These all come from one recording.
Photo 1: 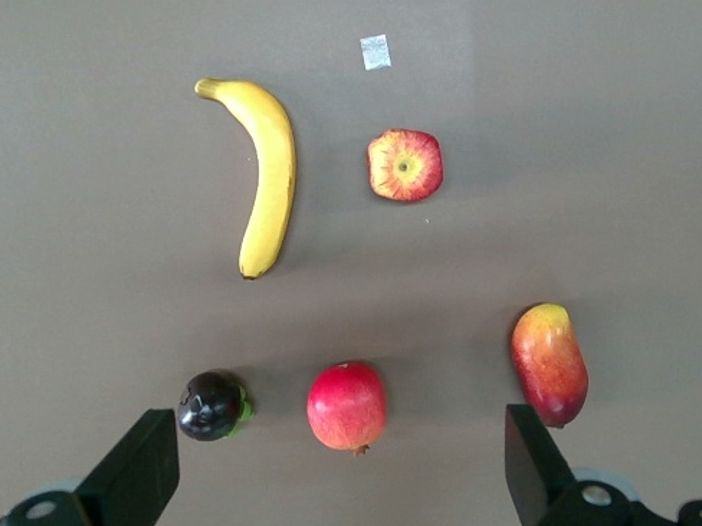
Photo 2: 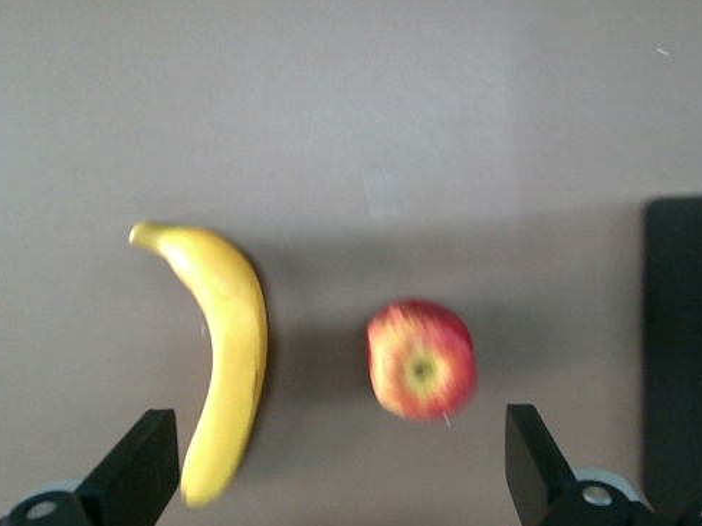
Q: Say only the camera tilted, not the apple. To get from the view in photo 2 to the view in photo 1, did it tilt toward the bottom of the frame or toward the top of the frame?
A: toward the bottom of the frame
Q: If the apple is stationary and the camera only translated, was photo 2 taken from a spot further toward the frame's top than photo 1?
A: yes
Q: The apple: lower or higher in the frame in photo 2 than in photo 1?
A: lower
